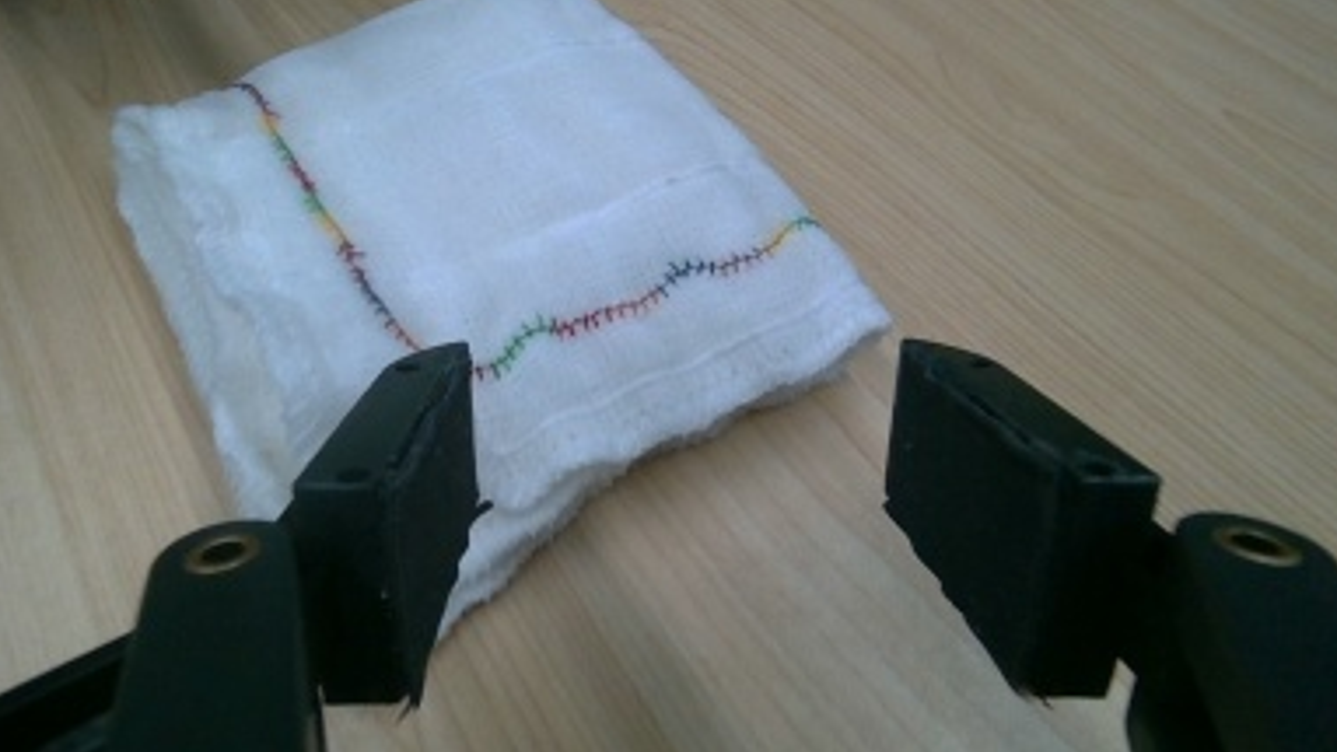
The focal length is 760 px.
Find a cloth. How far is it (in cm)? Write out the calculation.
Location: (488, 236)
Edge pixels: (215, 418), (700, 93)
Apparent size = sqrt((700 - 215)^2 + (418 - 93)^2) = 584 px
Actual size: about 13.2 cm
Depth = focal length * actual size / apparent size = 760 * 13.2 / 584 = 17.2 cm
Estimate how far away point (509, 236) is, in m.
0.164
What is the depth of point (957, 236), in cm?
20.6
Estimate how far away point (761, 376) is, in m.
0.154
